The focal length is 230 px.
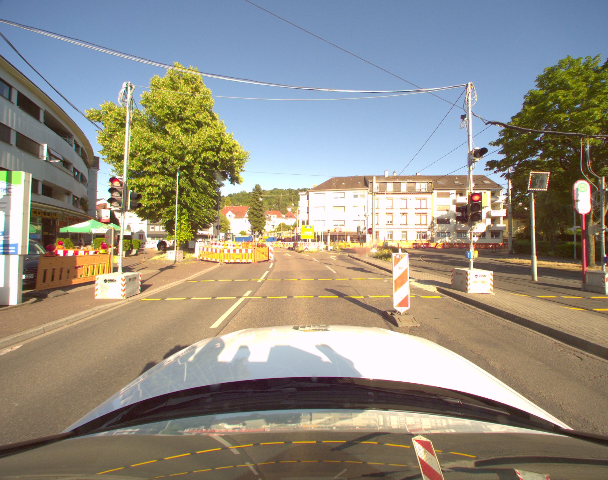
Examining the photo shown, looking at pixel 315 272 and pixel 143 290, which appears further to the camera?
pixel 315 272

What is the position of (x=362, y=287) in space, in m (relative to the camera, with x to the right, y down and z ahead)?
(1.74, 1.54, 7.34)

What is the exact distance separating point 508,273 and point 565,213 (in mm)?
20752

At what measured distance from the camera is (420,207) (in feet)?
155

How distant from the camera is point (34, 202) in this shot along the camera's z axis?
5.40 meters

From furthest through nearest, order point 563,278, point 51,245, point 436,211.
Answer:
point 436,211
point 563,278
point 51,245

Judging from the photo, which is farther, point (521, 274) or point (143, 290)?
point (521, 274)

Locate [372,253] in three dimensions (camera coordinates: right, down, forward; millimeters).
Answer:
(5798, 1362, 20602)

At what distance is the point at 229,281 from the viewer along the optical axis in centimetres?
865

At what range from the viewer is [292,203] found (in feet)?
144

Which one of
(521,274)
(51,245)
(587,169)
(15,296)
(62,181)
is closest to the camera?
(15,296)

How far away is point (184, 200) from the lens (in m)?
15.6

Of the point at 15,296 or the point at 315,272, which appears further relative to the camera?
the point at 315,272

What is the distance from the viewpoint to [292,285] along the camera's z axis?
7.77m

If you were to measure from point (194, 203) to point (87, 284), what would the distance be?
10028 millimetres

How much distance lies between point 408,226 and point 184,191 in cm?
4285

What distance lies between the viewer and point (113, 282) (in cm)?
612

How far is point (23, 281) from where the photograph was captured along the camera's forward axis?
533 centimetres

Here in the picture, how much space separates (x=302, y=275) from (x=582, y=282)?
32.1 feet

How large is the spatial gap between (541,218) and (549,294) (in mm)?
25273

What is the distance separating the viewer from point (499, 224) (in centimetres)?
4509

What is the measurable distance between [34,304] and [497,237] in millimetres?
61812

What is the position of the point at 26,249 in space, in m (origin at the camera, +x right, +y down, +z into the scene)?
(-6.57, 0.25, 5.30)
